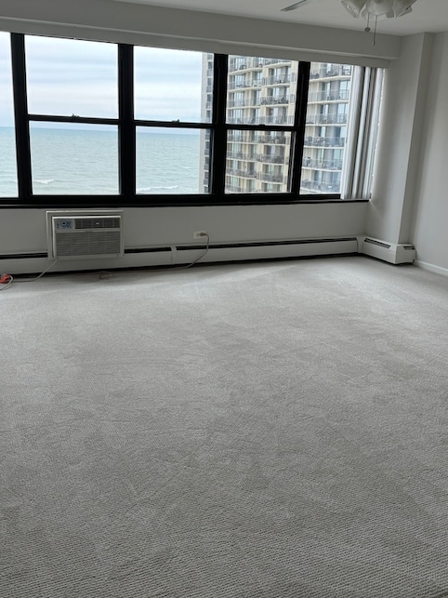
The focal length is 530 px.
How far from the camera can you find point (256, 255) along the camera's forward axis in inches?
237

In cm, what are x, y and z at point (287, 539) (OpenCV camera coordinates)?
(23, 86, 198)

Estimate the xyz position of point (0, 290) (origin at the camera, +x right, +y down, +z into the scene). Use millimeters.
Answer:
(-1939, -74, 4574)

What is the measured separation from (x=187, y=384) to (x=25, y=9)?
3435mm

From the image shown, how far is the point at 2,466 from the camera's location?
2.29m

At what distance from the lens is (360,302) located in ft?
15.5

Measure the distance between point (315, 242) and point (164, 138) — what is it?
2145 mm

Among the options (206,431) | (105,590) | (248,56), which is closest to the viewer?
(105,590)

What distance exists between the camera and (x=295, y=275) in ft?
18.0

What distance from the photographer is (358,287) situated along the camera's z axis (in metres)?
5.16

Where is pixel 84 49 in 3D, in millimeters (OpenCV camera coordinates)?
(-1331, -2372, 4926)

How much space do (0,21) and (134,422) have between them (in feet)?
12.0

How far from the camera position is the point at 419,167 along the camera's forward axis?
599 cm

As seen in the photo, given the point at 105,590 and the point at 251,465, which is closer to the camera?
the point at 105,590

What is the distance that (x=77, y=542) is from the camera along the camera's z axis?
6.26 feet

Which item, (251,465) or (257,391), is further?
(257,391)

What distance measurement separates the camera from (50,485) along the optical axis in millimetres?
2186

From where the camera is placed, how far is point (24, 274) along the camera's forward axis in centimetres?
504

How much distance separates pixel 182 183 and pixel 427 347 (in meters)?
3.17

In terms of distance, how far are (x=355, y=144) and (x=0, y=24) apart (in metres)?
3.94

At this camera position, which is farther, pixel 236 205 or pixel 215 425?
pixel 236 205

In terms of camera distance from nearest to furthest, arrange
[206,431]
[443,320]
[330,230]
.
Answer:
[206,431] → [443,320] → [330,230]

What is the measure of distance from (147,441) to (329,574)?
39.7 inches
